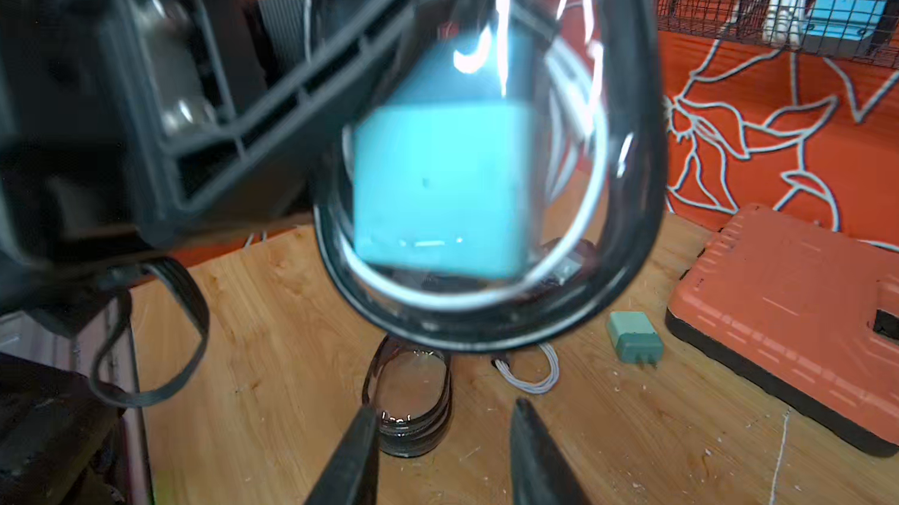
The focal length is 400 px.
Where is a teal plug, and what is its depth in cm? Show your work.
Position in the image: (638, 346)
Endpoints: (610, 336), (660, 339)
Span in the image = √((660 − 610)² + (339 − 336)²) = 50 px
Actual span ≈ 4.9 cm
Distance = focal length × actual span / span in the image = 400 × 4.9 / 50 = 39.2 cm
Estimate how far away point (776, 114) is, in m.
0.537
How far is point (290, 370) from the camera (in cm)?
39.8
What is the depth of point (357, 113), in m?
0.083
